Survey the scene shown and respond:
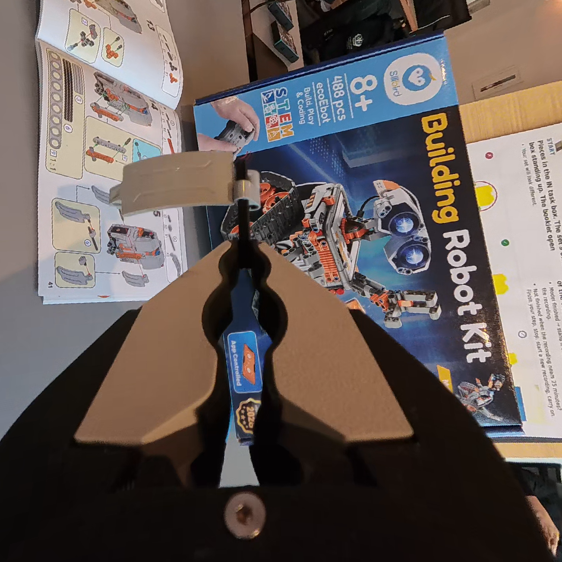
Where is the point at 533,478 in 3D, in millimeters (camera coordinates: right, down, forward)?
(1323, 1049, 2017)

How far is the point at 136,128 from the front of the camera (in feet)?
0.913

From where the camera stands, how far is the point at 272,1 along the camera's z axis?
49.9 cm

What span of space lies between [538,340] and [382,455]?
13.87 inches

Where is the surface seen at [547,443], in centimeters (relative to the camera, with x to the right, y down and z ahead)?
(23.6, 14.6, 34.0)

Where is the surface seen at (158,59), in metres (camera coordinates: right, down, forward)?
(-0.112, -0.200, 0.299)

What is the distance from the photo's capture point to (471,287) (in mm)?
283

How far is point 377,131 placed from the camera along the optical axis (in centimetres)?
29.6

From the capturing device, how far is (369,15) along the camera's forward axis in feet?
7.551

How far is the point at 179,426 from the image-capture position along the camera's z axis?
0.215 ft

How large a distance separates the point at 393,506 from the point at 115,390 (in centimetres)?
5.5

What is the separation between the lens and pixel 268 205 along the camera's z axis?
1.007ft

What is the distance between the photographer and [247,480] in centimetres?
34.4

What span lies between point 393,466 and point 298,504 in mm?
20

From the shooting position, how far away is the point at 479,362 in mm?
281

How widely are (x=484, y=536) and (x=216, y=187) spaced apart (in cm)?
12.9
